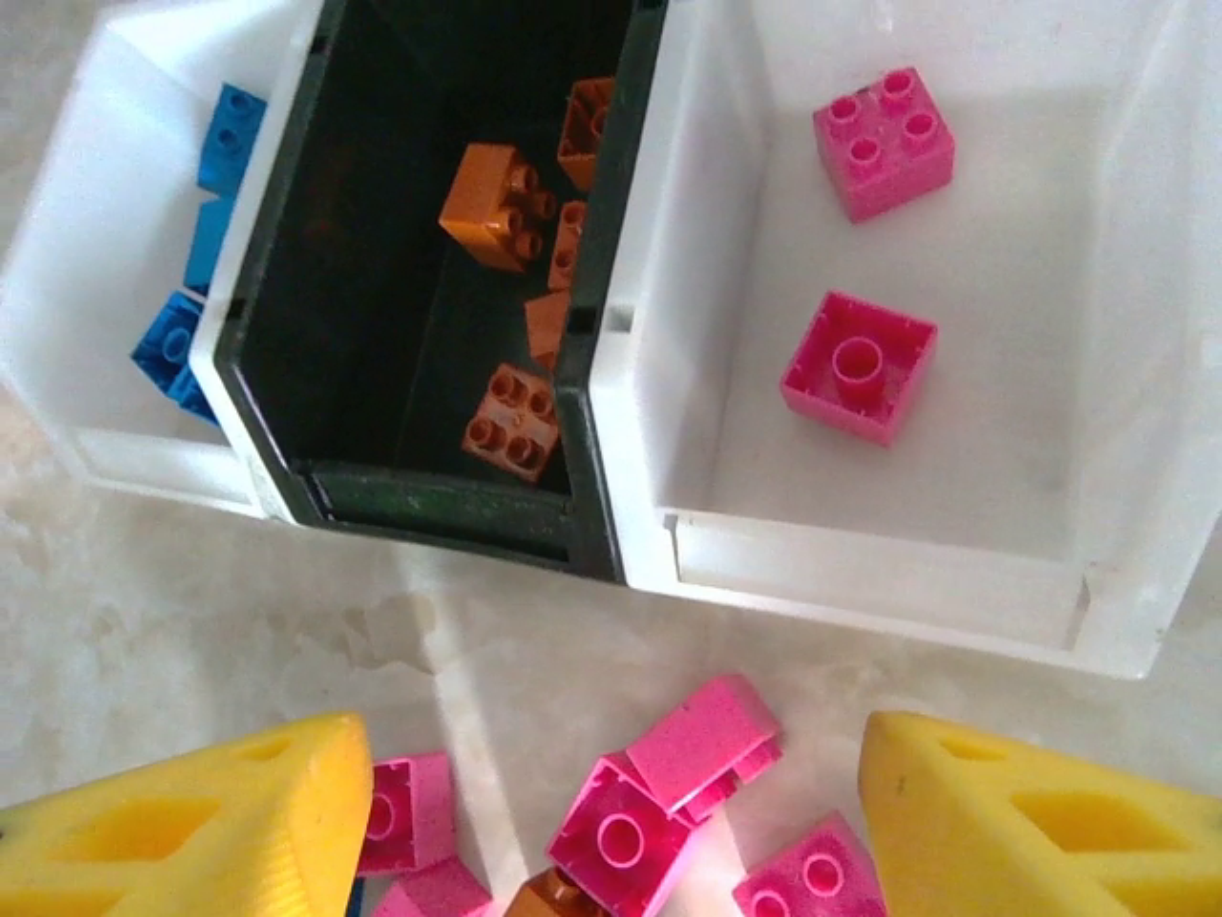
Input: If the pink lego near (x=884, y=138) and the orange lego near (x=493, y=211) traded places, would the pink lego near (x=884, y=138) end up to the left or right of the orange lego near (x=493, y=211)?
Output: left
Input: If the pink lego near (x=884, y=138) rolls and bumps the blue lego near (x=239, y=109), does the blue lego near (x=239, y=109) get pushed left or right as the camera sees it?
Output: left
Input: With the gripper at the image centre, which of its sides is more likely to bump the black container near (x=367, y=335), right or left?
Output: left
